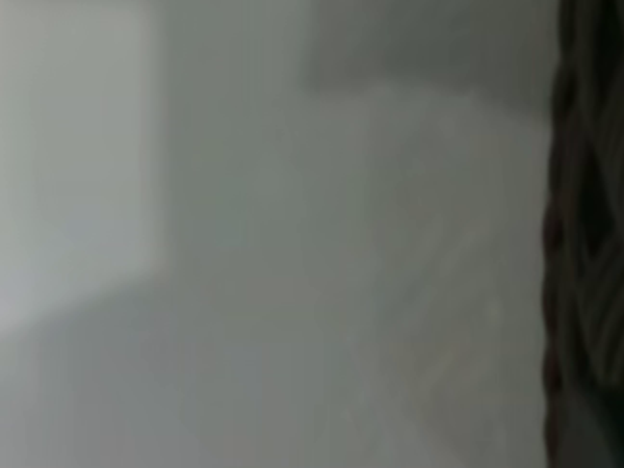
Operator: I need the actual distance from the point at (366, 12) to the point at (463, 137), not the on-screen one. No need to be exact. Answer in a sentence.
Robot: The direct distance between the point at (366, 12) and the point at (463, 137) works out to 1 inch.
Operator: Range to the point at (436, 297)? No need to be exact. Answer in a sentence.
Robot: The photo places the point at (436, 297) at a depth of 7 inches.
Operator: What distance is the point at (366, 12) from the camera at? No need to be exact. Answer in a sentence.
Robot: The point at (366, 12) has a depth from the camera of 7 inches.
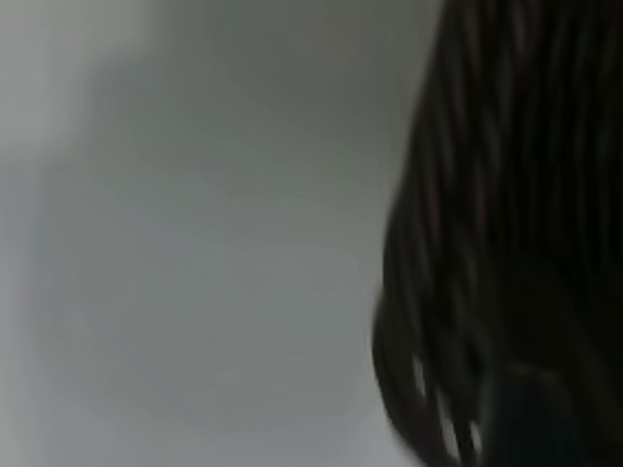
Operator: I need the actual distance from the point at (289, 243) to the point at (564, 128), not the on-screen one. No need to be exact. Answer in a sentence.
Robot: The direct distance between the point at (289, 243) and the point at (564, 128) works out to 3 inches.
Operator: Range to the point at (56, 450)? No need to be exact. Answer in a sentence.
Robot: The photo places the point at (56, 450) at a depth of 13 inches.
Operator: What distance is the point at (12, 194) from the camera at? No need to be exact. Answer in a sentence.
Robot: The point at (12, 194) has a depth from the camera of 13 inches.
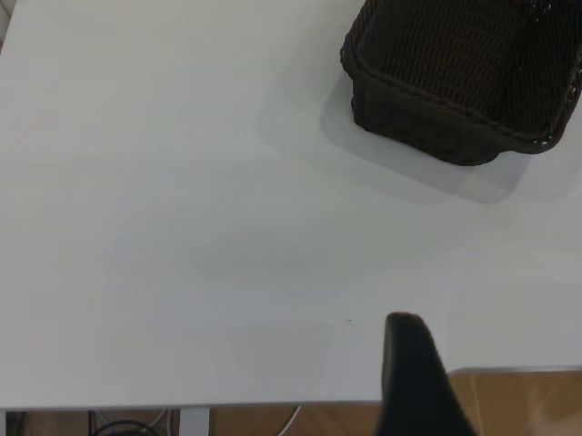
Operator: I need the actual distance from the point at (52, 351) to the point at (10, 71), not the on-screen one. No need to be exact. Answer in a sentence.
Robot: The direct distance between the point at (52, 351) and the point at (10, 71) works out to 12 inches.
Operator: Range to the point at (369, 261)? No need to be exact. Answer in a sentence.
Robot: The photo places the point at (369, 261) at a depth of 20 inches.
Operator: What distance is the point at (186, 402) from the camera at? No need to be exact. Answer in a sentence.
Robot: The point at (186, 402) has a depth from the camera of 18 inches.
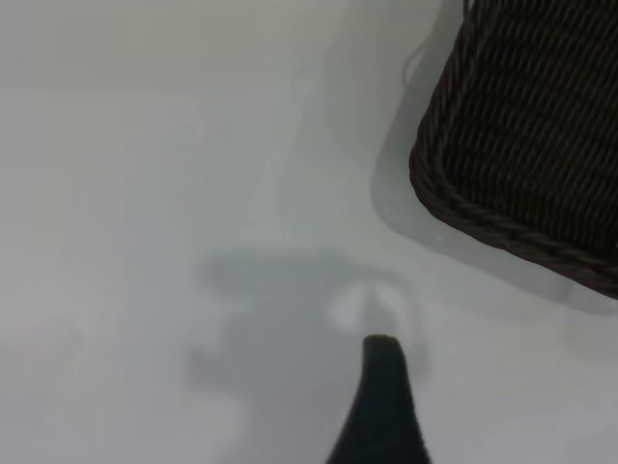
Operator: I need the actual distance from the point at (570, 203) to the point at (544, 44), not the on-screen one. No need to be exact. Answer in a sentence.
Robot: The direct distance between the point at (570, 203) and the point at (544, 44) works out to 4 inches.
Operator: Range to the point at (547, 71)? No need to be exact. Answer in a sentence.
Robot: The photo places the point at (547, 71) at a depth of 15 inches.
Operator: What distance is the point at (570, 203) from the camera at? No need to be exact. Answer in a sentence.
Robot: The point at (570, 203) has a depth from the camera of 15 inches.
